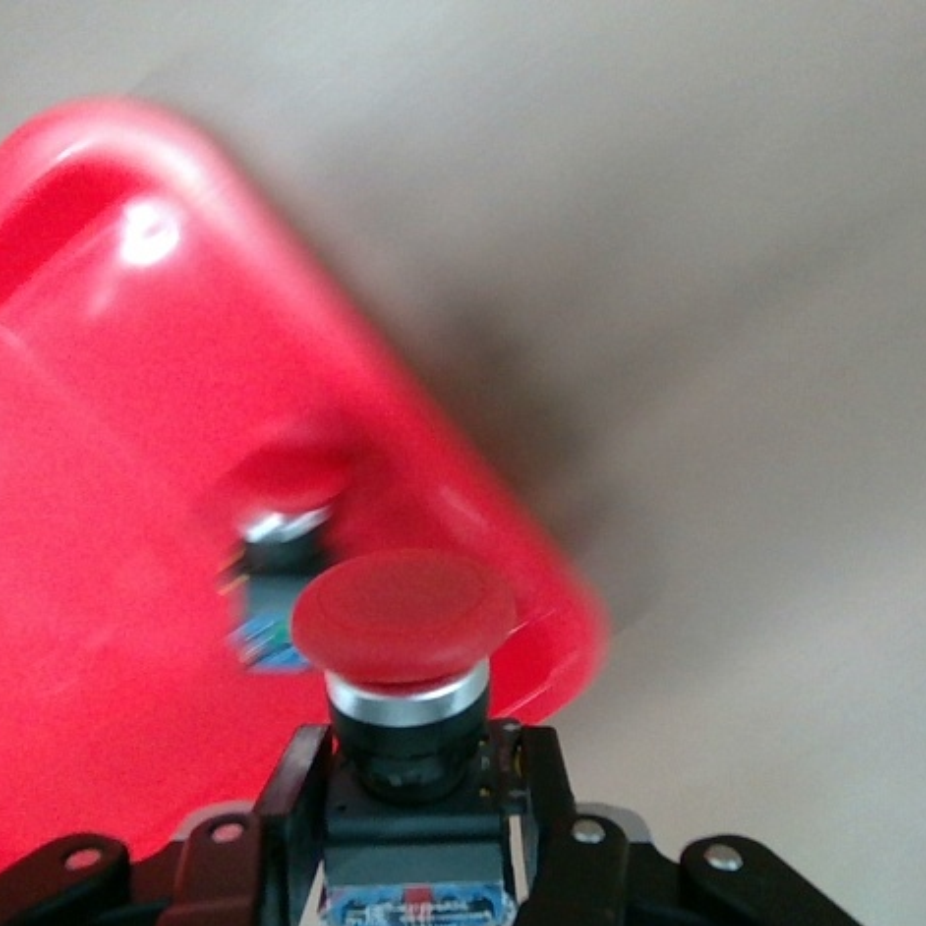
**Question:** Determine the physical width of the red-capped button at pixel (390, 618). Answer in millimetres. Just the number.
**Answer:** 38

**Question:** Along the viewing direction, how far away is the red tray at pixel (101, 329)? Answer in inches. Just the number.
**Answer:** 10.0

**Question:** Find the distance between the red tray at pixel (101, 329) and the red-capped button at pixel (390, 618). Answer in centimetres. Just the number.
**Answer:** 18.3

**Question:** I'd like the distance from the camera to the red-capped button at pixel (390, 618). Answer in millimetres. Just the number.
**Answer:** 127

